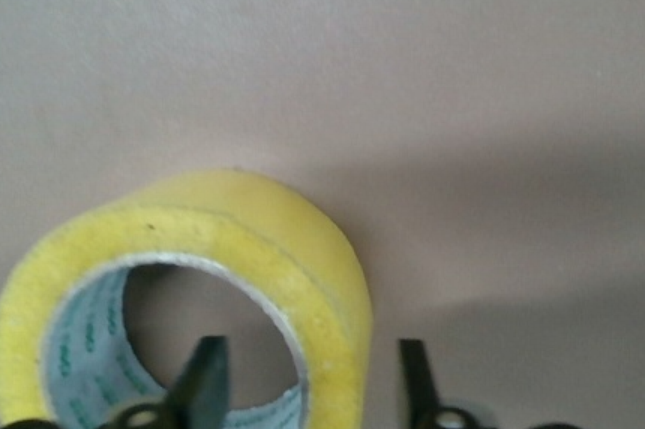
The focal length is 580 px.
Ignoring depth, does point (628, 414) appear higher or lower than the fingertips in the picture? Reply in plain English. In the picture, point (628, 414) appears lower than the fingertips.
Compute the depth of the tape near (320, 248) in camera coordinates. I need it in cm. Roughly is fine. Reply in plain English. It's roughly 18 cm from the lens.
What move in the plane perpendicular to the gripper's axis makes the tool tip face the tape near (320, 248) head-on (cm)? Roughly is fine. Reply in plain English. 0 cm right and 3 cm up.
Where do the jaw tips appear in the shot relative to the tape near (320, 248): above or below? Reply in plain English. In the shot, the jaw tips are below the tape near (320, 248).
